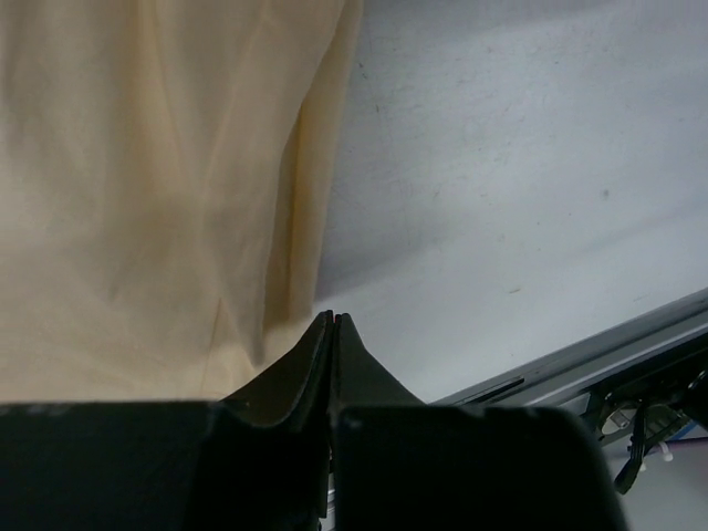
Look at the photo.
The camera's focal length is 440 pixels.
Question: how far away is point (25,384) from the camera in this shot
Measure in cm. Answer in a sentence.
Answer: Point (25,384) is at a depth of 13.5cm.

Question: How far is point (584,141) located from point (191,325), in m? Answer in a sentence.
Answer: distance from point (584,141) to point (191,325) is roughly 0.164m

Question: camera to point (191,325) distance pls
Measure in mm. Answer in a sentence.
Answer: The range from the camera to point (191,325) is 143mm.

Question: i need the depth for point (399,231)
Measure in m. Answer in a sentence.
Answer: Looking through the camera, point (399,231) is about 0.163m away.

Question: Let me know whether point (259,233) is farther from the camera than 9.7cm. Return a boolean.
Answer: True

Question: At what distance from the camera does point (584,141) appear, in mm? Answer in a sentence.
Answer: Point (584,141) lies at roughly 172mm from the camera.

